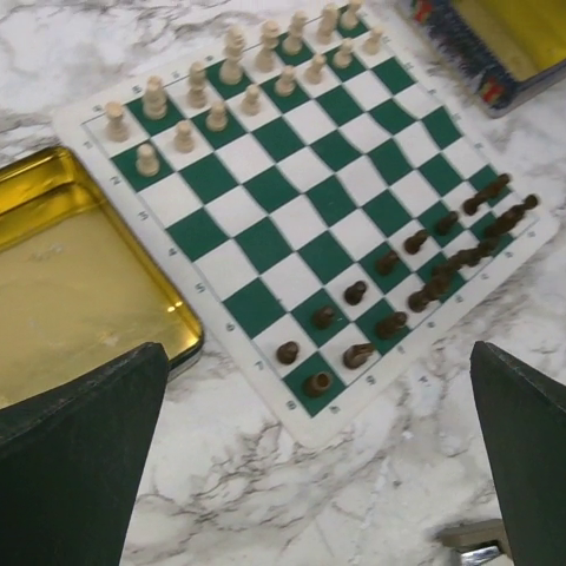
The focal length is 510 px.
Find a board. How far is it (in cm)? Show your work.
Pixel: (269, 212)
Endpoints: (207, 49), (433, 342)
Span in the image = sqrt((433 - 207)**2 + (342 - 49)**2) = 370 px
True span ~ 33.1 cm
Distance = focal length * true span / span in the image = 510 * 33.1 / 370 = 45.6 cm
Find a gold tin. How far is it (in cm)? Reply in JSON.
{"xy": [5, 288], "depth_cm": 35.0}
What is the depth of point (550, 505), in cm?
9.4
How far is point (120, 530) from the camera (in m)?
0.117
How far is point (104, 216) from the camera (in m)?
0.384
